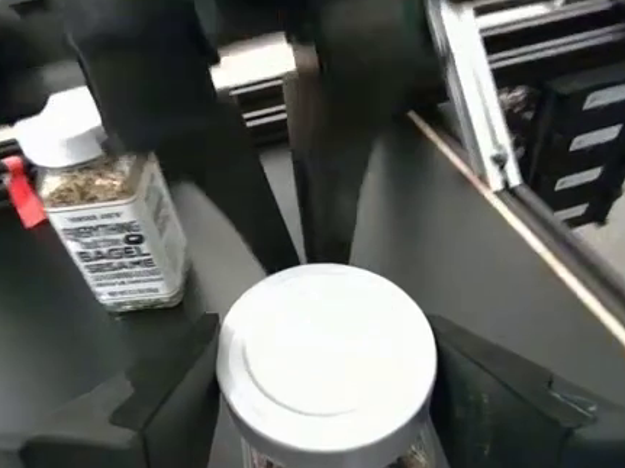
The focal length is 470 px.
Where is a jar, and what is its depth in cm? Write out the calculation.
Pixel: (327, 371)
Opposite edges: (219, 386), (432, 386)
Size in the image = 432 - 219 = 213 px
True size ~ 3.8 cm
Distance from the camera = focal length * true size / size in the image = 470 * 3.8 / 213 = 8.4 cm
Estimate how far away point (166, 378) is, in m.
0.073
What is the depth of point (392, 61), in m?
0.095
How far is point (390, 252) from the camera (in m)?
0.257
